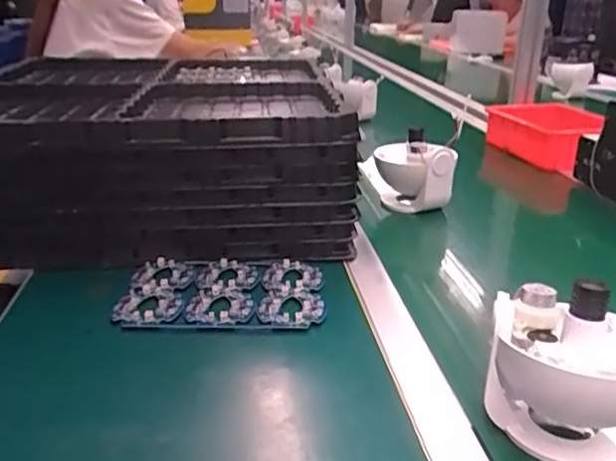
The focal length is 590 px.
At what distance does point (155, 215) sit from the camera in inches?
25.62

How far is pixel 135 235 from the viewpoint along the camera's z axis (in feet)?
2.175

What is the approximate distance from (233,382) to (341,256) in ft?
0.837

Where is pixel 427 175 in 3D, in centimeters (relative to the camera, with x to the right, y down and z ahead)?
(16.9, -7.8, 83.0)

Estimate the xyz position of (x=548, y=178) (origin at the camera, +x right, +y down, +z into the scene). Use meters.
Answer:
(0.465, -0.101, 1.134)

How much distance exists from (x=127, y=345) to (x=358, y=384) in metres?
0.211

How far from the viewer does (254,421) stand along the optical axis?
1.429 feet

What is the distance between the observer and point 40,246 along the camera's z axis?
64.3 cm

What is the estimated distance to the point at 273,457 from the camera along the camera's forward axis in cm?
39.9

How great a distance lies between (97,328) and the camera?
1.810 feet

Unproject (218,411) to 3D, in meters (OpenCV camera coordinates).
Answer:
(-0.068, 0.139, 0.448)

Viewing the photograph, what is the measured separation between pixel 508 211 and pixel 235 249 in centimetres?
95.7

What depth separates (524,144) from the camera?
1.174 m

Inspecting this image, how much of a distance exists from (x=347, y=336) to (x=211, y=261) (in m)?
0.208

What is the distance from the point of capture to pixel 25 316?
0.588m

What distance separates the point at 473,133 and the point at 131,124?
930 mm

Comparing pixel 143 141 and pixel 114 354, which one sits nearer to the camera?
pixel 114 354

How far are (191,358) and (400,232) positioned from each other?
0.475 metres

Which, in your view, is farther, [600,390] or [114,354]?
[114,354]

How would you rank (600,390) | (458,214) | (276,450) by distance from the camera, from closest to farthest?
(600,390)
(276,450)
(458,214)

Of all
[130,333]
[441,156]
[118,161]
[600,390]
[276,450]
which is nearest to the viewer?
[600,390]

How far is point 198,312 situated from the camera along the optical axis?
56.5 centimetres

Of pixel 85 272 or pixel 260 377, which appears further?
pixel 85 272
